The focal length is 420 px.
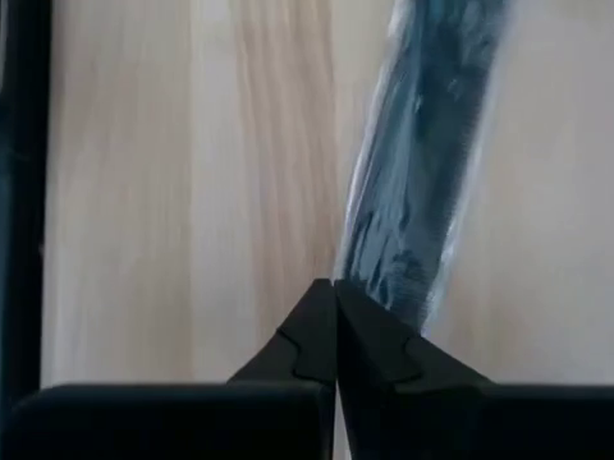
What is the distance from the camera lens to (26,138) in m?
0.130

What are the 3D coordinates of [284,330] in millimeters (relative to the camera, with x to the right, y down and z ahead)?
(-4, 18, 76)

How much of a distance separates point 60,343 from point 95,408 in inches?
4.48

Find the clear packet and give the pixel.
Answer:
[365, 274]

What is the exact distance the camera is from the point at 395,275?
0.415 feet

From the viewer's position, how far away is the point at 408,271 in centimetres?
12.7

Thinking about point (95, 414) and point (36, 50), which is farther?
point (36, 50)

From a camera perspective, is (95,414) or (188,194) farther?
(188,194)

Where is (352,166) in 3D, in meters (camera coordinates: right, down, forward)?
(0.014, -0.020, 0.130)

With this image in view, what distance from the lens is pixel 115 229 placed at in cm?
13.0

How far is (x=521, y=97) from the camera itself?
0.131 m

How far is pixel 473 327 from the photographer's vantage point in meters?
0.125

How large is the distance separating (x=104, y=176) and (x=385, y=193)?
0.294 ft

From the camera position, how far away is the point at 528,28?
0.433 feet

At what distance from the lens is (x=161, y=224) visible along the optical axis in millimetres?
130

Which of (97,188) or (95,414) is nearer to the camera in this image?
(95,414)

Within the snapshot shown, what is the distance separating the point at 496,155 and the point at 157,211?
0.107 meters
